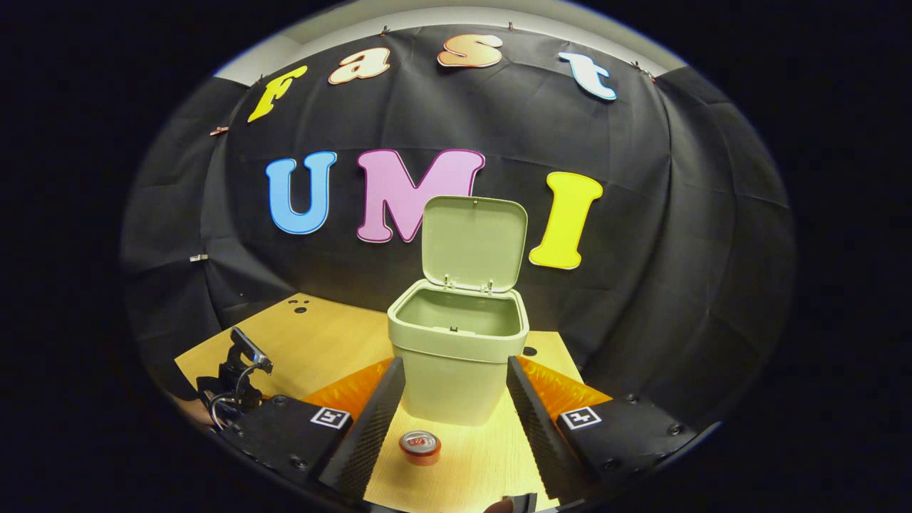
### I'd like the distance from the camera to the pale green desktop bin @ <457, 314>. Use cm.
About 48.6 cm.

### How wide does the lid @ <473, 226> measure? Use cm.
Best guess: 19.2 cm.

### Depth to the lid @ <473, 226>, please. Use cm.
Its depth is about 41.1 cm.

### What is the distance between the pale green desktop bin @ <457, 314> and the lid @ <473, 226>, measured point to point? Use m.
Best guess: 0.217 m.

